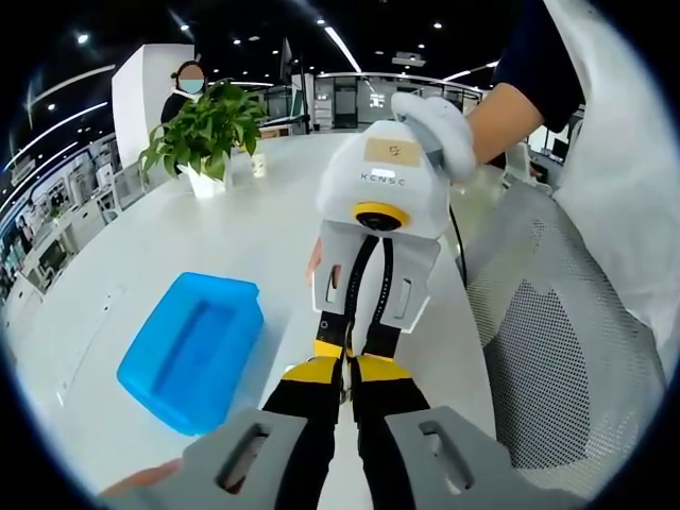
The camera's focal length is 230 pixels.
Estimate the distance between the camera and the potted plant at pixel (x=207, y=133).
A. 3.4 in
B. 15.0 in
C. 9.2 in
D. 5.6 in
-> B. 15.0 in
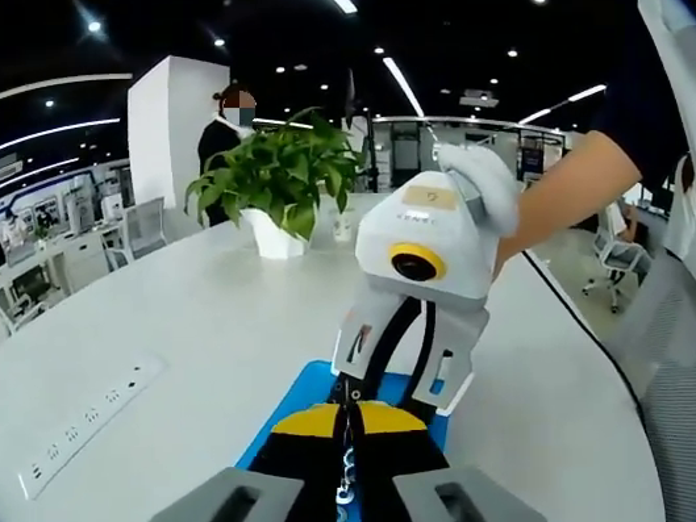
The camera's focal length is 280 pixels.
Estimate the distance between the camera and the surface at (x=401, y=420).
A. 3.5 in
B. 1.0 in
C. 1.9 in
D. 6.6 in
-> A. 3.5 in
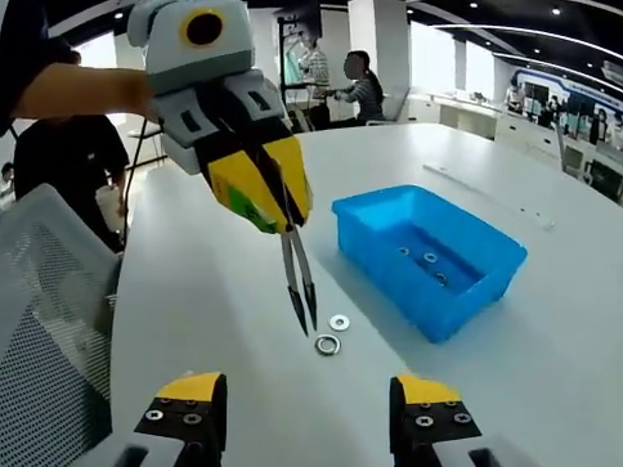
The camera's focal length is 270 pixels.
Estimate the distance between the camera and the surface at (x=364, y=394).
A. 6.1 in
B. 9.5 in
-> A. 6.1 in
